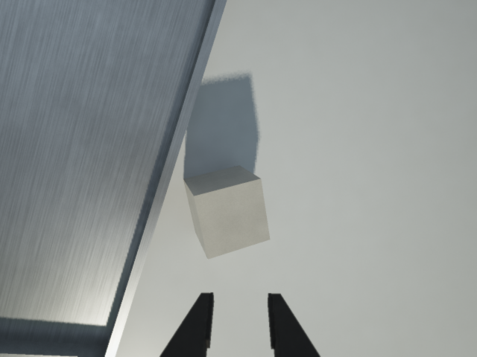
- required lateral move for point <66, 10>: left
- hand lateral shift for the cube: left 9 mm
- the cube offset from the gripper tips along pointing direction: 68 mm
